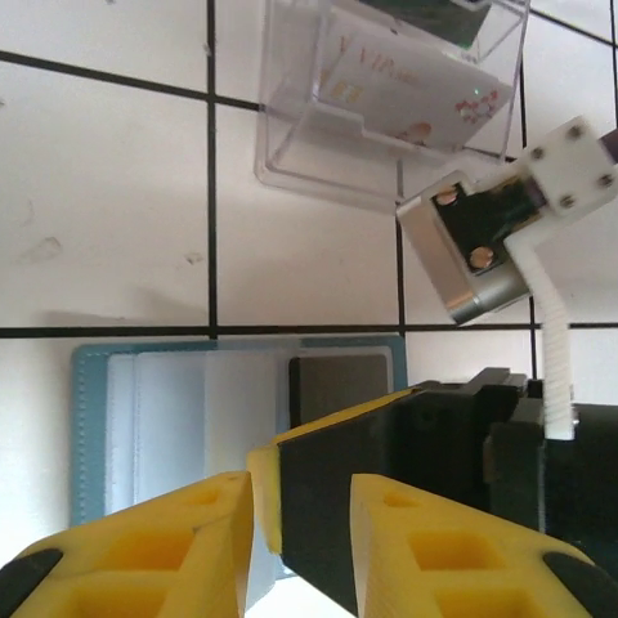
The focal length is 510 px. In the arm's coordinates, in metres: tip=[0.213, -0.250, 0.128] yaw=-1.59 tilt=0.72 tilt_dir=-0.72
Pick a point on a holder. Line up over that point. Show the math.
Holder: at (92, 412)
Spot straight below the gripper: (148, 419)
Gap right in the image ≈ -0.021 m
Gap up in the image ≈ 0.005 m
Image right, in the arm's axes = (cos(yaw), sin(yaw)) = (cos(-1.59), sin(-1.59)) = (-0.019, -1.000)
Image up, in the arm's axes = (-sin(yaw), cos(yaw)) = (1.000, -0.019)
Move = gap right · image right + gap up · image up = -0.021 · (-0.019, -1.000) + 0.005 · (1.000, -0.019) = (0.005, 0.021) m
Target = tip + move = (0.213, -0.250) + (0.005, 0.021) = (0.218, -0.229) m
Length of the move = √(0.005² + 0.021²) = 0.022 m
Lined up before moving (within 0.02 m)? 0.022 ≥ 0.02, so no
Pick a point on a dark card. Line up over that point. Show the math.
Dark card: at (336, 384)
Spot straight below the gripper: (148, 419)
Gap right in the image ≈ 0.084 m
Gap up in the image ≈ 0.012 m
Image right, in the arm's axes = (cos(yaw), sin(yaw)) = (cos(-1.59), sin(-1.59)) = (-0.019, -1.000)
Image up, in the arm's axes = (-sin(yaw), cos(yaw)) = (1.000, -0.019)
Move = gap right · image right + gap up · image up = 0.084 · (-0.019, -1.000) + 0.012 · (1.000, -0.019) = (0.010, -0.084) m
Target = tip + move = (0.213, -0.250) + (0.010, -0.084) = (0.223, -0.334) m
Length of the move = √(0.010² + (-0.084)²) = 0.085 m
Lined up before moving (within 0.02 m)? 0.085 ≥ 0.02, so no
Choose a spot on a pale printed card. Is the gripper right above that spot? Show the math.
Pale printed card: at (401, 97)
Spot straight below the gripper: (148, 419)
Gap right in the image ≈ 0.096 m
Gap up in the image ≈ 0.137 m
Image right, in the arm's axes = (cos(yaw), sin(yaw)) = (cos(-1.59), sin(-1.59)) = (-0.019, -1.000)
Image up, in the arm's axes = (-sin(yaw), cos(yaw)) = (1.000, -0.019)
Move = gap right · image right + gap up · image up = 0.096 · (-0.019, -1.000) + 0.137 · (1.000, -0.019) = (0.135, -0.099) m
Target = tip + move = (0.213, -0.250) + (0.135, -0.099) = (0.348, -0.349) m
Length of the move = √(0.135² + (-0.099)²) = 0.167 m
Lined up (within 0.02 m)? 0.167 ≥ 0.02, so no
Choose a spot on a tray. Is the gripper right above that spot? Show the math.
Tray: at (310, 143)
Spot straight below the gripper: (148, 419)
Gap right in the image ≈ 0.073 m
Gap up in the image ≈ 0.124 m
Image right, in the arm's axes = (cos(yaw), sin(yaw)) = (cos(-1.59), sin(-1.59)) = (-0.019, -1.000)
Image up, in the arm's axes = (-sin(yaw), cos(yaw)) = (1.000, -0.019)
Move = gap right · image right + gap up · image up = 0.073 · (-0.019, -1.000) + 0.124 · (1.000, -0.019) = (0.123, -0.075) m
Target = tip + move = (0.213, -0.250) + (0.123, -0.075) = (0.336, -0.325) m
Length of the move = √(0.123² + (-0.075)²) = 0.144 m
Lined up (within 0.02 m)? 0.144 ≥ 0.02, so no
